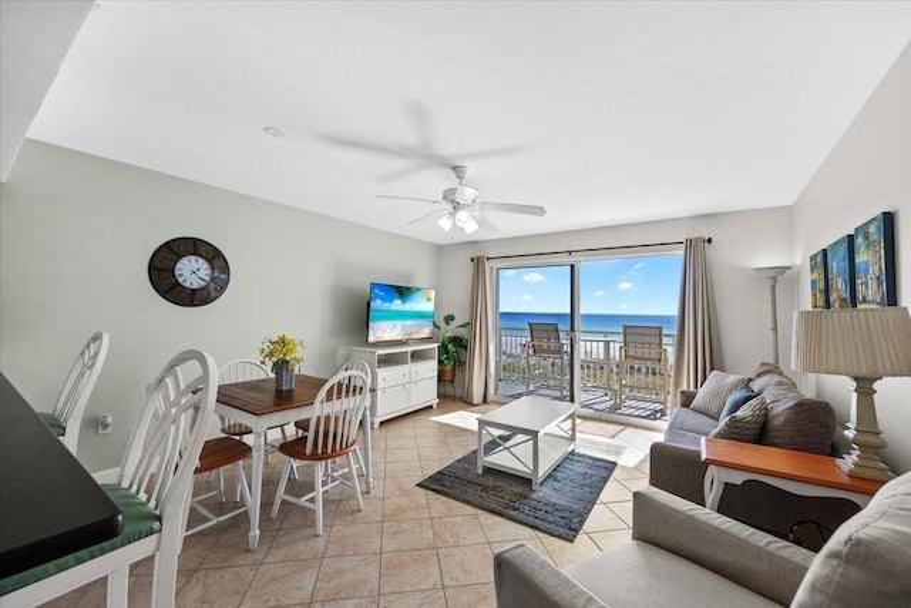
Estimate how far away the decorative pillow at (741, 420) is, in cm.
189.7
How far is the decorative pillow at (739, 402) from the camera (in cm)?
239.8
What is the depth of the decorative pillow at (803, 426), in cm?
171.1
